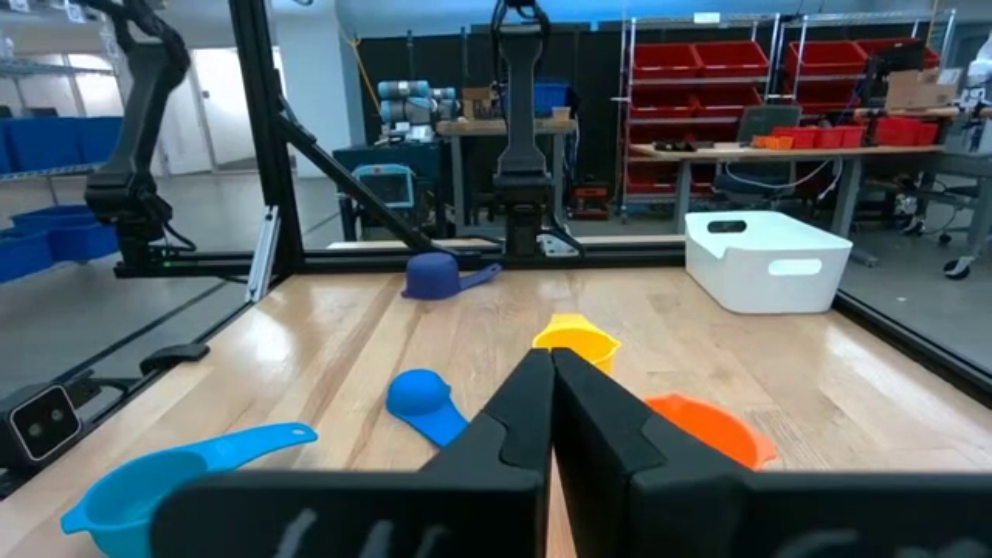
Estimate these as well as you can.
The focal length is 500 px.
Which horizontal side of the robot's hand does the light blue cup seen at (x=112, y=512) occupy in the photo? left
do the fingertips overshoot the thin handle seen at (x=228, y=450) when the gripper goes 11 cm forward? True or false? False.
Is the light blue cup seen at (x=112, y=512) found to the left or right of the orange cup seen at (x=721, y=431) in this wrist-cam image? left
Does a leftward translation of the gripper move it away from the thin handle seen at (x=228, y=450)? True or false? False.
